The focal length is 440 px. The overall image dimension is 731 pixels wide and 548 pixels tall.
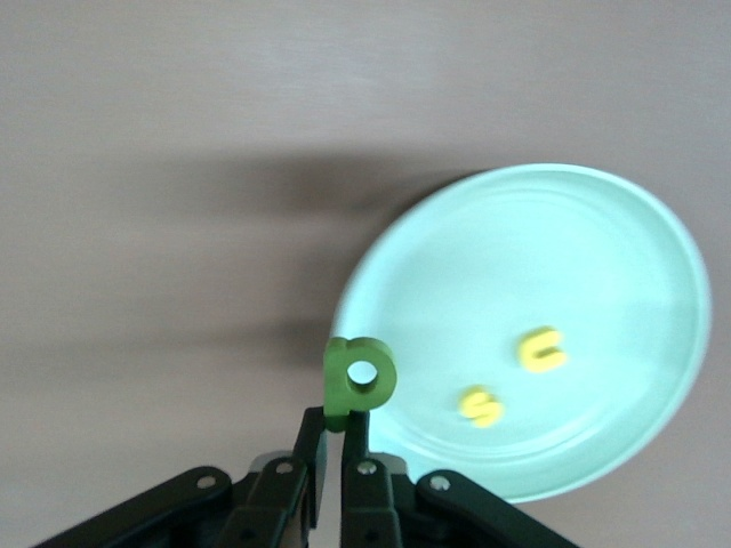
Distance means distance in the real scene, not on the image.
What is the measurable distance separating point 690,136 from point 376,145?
0.160 meters

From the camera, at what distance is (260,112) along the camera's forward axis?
21.1 cm

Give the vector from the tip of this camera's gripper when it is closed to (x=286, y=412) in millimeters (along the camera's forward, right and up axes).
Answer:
(101, -39, -23)

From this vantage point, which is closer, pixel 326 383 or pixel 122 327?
pixel 326 383

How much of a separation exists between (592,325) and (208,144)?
228 mm

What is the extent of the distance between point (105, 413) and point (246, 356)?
3.67 inches

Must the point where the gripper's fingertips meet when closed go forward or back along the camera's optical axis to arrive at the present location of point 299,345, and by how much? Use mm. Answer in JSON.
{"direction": "forward", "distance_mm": 87}

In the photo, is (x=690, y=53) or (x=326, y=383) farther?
(x=690, y=53)

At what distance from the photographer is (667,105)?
21.8 centimetres

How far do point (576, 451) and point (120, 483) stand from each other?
28.2 cm

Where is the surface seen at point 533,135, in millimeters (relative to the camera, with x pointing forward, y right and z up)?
(220, 83, 70)

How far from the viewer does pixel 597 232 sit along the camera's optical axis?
0.229 metres

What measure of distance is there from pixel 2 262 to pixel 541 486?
12.75 inches

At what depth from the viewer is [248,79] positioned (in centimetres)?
20.6

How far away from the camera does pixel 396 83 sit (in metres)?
0.209

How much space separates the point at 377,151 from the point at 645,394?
20.4 centimetres

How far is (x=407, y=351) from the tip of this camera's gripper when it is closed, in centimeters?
9.4

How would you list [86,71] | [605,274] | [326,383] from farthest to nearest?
[605,274] → [86,71] → [326,383]

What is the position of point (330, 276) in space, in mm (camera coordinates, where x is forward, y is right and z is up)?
(239, -20, -1)

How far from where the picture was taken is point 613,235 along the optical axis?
0.748 feet

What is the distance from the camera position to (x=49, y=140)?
0.210 metres

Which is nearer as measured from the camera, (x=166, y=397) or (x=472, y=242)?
(x=472, y=242)

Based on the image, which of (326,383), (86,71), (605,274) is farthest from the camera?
(605,274)

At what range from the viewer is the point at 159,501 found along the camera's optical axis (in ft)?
0.327

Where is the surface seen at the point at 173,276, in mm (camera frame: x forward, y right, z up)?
(235, -104, -1)

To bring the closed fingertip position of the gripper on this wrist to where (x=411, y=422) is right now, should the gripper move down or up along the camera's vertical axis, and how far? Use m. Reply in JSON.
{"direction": "down", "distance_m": 0.028}

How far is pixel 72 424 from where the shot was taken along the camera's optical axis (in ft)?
0.854
